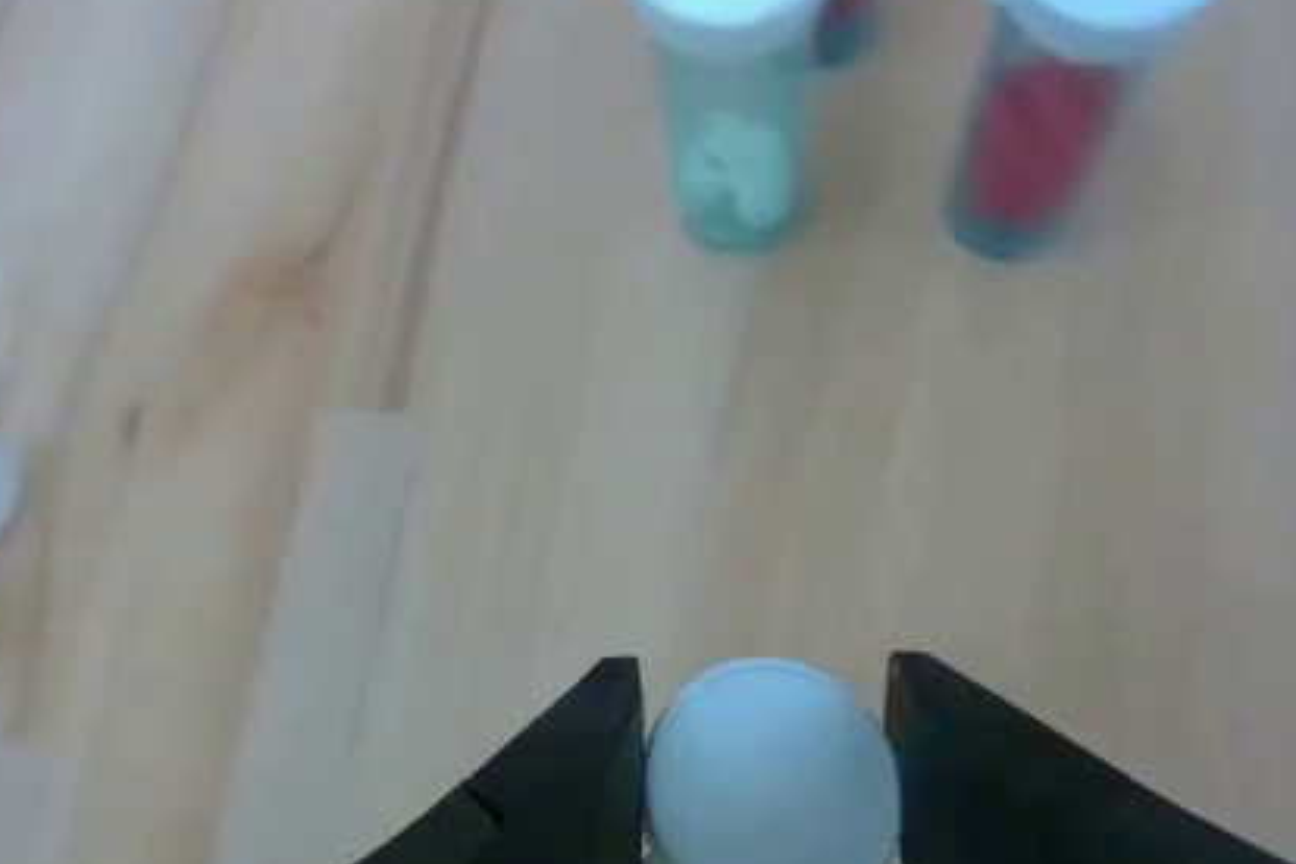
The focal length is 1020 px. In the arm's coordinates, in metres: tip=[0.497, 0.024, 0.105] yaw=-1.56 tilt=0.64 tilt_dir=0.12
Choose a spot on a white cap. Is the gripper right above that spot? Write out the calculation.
White cap: at (768, 756)
Where the gripper would land: (757, 706)
Offset right in the picture ≈ 0.001 m
Offset up in the picture ≈ -0.006 m
Picture right, in the arm's axes = (cos(yaw), sin(yaw)) = (cos(-1.56), sin(-1.56)) = (0.011, -1.000)
Picture up, in the arm's axes = (-sin(yaw), cos(yaw)) = (1.000, 0.011)
Move = offset right × picture right + offset up × picture up = 0.001 × (0.011, -1.000) + (-0.006) × (1.000, 0.011) = (-0.006, -0.001) m
Target = tip + move = (0.497, 0.024) + (-0.006, -0.001) = (0.491, 0.023) m
Distance to move = √((-0.006)² + (-0.001)²) = 0.006 m
Lined up (within 0.02 m)? 0.006 < 0.02, so yes
